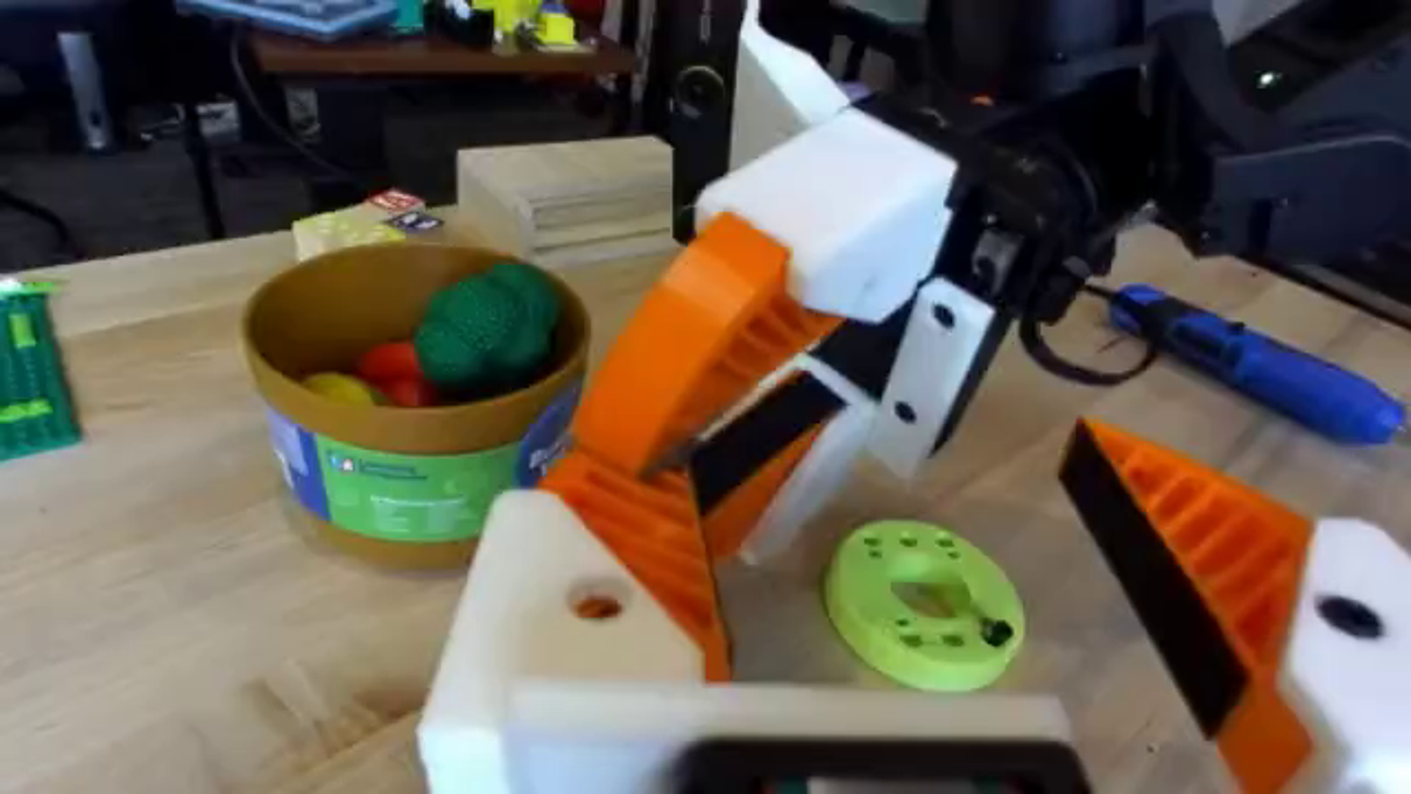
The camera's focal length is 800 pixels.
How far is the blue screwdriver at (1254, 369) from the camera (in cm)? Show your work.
Real size: about 4.6 cm
Endpoints: (1244, 393), (1269, 337)
Size in the image = sqrt((1269 - 1244)^2 + (393 - 337)^2) = 61 px
Depth = focal length * real size / size in the image = 800 * 4.6 / 61 = 60.3 cm
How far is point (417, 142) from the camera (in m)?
2.94
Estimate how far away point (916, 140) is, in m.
0.20
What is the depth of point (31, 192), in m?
2.37
